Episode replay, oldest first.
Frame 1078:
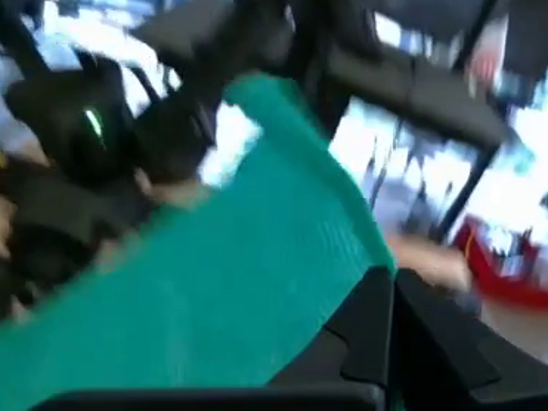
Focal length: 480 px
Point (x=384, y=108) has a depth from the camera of 0.92 metres.
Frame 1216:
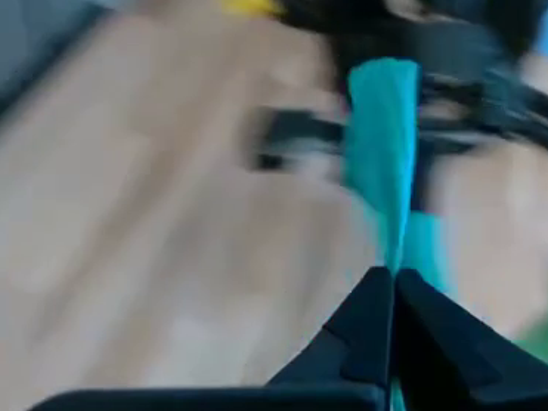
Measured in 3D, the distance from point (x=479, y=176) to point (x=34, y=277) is 0.41 metres.
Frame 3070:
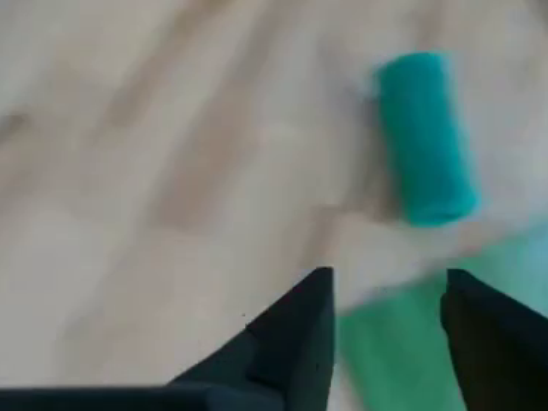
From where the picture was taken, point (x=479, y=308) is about 0.08 metres away.
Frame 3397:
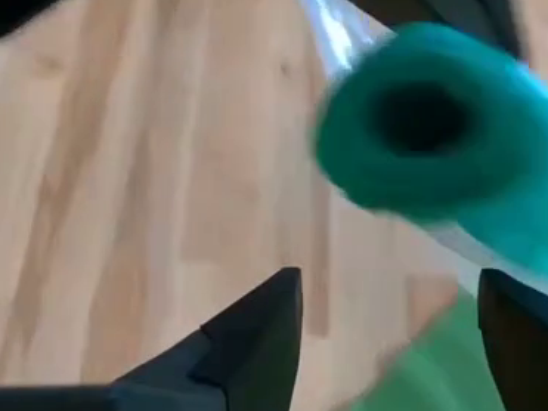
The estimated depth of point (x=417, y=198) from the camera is 0.09 metres.
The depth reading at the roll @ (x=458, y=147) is 0.09 metres.
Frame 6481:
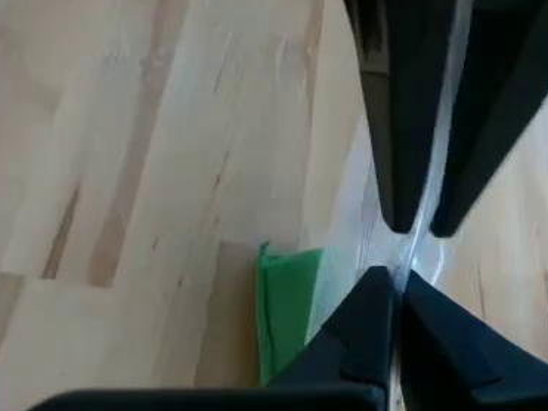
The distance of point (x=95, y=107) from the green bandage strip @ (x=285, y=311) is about 0.14 metres.
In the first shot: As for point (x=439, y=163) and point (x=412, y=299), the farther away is point (x=439, y=163).
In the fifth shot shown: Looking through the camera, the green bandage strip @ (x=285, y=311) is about 0.24 metres away.
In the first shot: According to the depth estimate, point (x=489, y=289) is 2.36 metres from the camera.
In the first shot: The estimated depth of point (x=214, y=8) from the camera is 1.23 metres.
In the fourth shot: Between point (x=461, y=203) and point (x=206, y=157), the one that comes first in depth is point (x=461, y=203).
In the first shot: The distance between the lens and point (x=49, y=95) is 0.35 metres.
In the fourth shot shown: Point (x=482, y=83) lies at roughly 0.09 metres from the camera.
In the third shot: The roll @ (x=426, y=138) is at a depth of 0.27 metres.
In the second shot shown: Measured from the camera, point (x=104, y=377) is 0.33 metres away.
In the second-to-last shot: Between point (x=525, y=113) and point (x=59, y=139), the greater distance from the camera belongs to point (x=59, y=139).
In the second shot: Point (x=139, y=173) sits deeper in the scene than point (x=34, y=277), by 0.05 metres.
